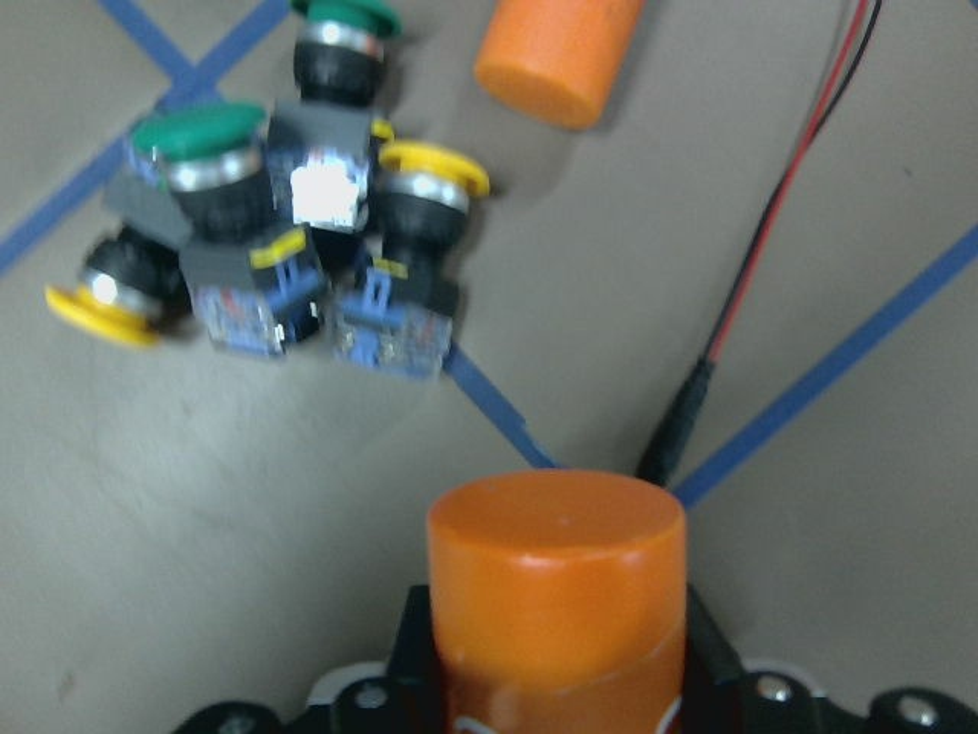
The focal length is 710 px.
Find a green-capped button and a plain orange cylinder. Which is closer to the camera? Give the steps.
Green-capped button: at (205, 130), depth ≈ 19.9 cm
Plain orange cylinder: at (558, 565), depth ≈ 11.2 cm
Compare the depths: 11.2 < 19.9
Closer to the camera: plain orange cylinder
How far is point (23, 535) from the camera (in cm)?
26.6
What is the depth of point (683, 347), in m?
0.27
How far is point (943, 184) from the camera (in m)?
0.27
